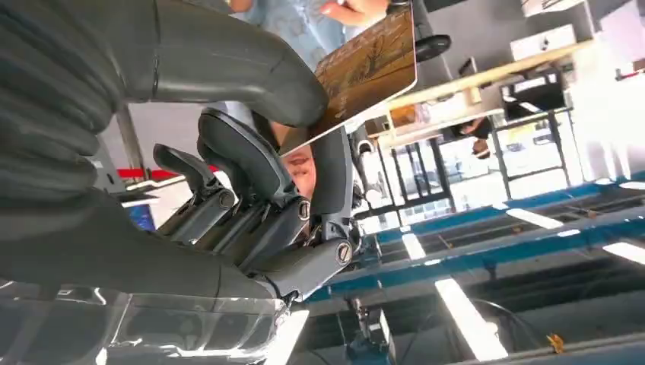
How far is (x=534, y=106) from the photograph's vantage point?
107.60 inches

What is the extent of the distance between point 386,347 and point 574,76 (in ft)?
8.28

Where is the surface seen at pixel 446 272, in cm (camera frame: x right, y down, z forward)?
(132.9, 94.4, 353.8)

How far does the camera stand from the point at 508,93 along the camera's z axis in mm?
2775

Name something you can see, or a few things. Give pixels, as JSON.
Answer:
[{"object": "brown patterned card", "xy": [365, 65]}]

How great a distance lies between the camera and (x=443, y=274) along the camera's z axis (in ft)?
11.65

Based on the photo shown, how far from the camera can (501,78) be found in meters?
2.83

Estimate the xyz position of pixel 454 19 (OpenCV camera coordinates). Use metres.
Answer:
(1.123, -1.418, 2.787)

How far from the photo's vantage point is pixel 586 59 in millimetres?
2511

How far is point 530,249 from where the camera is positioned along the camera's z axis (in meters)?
3.33

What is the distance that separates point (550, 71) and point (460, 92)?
676 mm

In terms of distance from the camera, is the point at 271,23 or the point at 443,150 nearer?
the point at 271,23

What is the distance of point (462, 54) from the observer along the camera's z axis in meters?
2.79

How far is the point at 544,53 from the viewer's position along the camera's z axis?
2.39 metres

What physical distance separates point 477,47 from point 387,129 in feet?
3.32

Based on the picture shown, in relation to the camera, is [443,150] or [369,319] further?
[443,150]

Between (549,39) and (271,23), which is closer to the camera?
(271,23)

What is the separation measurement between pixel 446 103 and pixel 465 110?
191 millimetres
